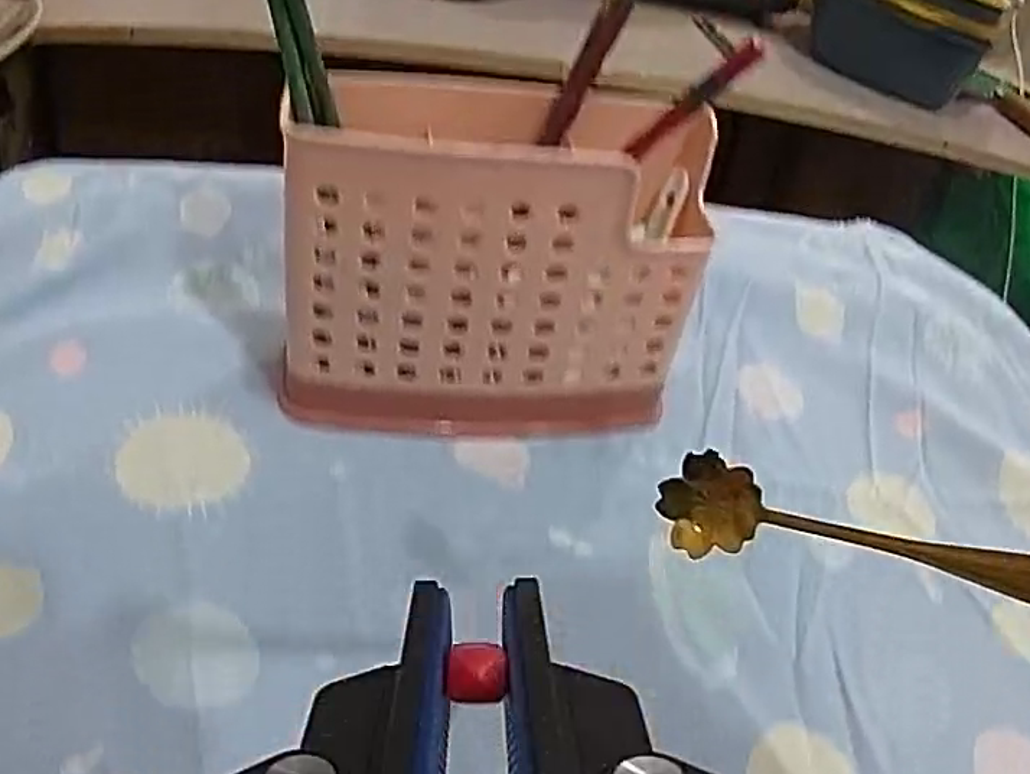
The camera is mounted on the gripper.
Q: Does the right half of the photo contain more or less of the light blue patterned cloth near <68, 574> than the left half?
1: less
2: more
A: 1
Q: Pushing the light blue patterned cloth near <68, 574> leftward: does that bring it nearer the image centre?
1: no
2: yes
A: 1
